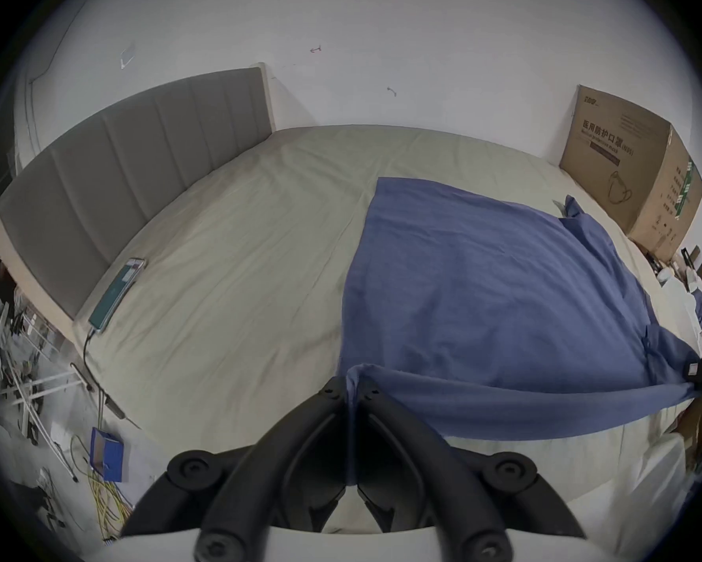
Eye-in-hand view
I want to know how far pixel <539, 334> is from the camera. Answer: about 185mm
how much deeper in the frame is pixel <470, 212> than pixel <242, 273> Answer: about 71mm
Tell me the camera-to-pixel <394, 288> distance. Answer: about 246mm
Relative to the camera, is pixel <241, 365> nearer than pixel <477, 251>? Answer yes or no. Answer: yes
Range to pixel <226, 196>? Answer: about 438mm
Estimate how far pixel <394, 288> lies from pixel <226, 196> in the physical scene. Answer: about 432mm
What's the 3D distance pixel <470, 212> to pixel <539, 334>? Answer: about 242mm
